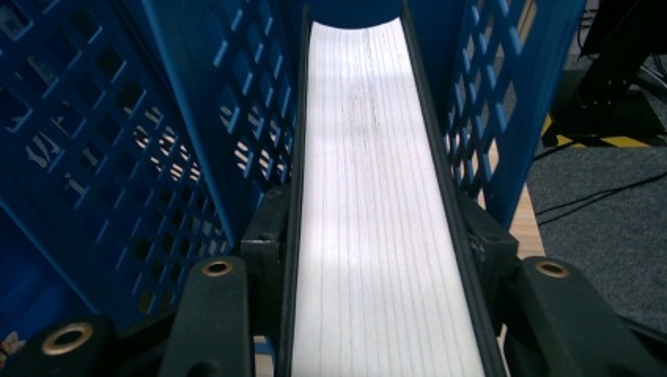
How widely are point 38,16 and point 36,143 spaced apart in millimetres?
48

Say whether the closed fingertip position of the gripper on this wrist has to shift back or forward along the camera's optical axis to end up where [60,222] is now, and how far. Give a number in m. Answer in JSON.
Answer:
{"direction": "forward", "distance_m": 0.025}

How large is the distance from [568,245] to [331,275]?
3.426ft

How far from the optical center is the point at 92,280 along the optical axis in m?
0.153

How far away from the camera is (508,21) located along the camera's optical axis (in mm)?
92

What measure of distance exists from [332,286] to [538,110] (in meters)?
0.059

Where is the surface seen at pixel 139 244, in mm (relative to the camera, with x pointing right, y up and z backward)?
(-105, -30, -185)

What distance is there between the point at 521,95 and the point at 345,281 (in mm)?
62

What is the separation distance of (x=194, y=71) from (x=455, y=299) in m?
0.081

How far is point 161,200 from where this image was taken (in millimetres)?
202

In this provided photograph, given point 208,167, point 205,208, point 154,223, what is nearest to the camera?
point 208,167

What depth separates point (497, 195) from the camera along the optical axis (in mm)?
80

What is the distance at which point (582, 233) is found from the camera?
36.01 inches

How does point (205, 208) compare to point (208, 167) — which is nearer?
point (208, 167)

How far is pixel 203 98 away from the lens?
0.090 meters

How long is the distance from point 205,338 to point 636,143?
138.3cm

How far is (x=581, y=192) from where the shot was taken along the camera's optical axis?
98.0 cm

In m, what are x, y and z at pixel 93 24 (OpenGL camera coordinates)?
(-0.107, 0.074, -0.152)

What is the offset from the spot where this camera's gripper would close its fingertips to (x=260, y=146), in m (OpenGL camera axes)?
(-0.035, 0.022, -0.013)

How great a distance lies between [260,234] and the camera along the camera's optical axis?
7.9 cm

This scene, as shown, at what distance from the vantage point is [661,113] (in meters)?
1.118

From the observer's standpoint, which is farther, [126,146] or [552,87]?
[126,146]

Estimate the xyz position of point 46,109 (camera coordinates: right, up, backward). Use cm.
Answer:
(-11.0, 3.1, -13.1)

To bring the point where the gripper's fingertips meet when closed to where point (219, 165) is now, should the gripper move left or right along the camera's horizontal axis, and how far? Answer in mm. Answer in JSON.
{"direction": "left", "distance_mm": 42}

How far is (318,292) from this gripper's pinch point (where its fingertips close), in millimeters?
44

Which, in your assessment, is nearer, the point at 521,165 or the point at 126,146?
the point at 521,165

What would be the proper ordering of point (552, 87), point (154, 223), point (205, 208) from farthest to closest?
point (205, 208) > point (154, 223) > point (552, 87)
